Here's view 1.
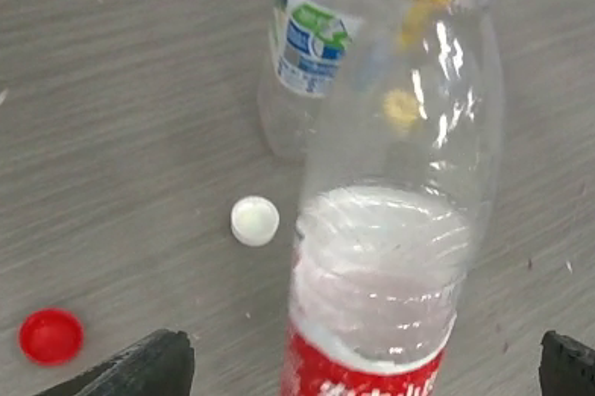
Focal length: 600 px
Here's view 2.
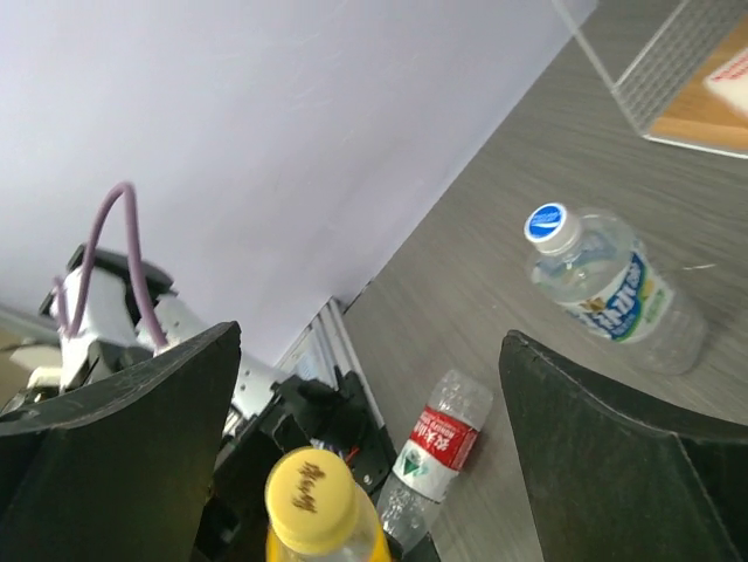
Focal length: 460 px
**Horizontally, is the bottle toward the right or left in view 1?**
Right

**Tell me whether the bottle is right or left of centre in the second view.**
Right

